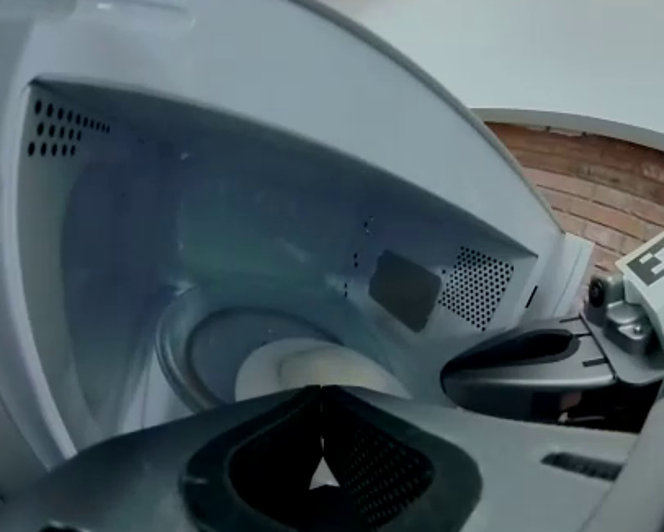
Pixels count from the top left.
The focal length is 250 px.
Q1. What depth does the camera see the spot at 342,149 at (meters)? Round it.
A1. 0.06 m.

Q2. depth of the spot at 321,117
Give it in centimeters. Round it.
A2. 5 cm.

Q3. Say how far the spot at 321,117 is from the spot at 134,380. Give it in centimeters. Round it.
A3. 21 cm.

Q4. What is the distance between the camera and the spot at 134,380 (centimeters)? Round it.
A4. 15 cm.

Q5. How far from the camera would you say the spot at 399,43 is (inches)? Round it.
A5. 38 in.

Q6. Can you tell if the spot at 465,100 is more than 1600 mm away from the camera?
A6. Nope.

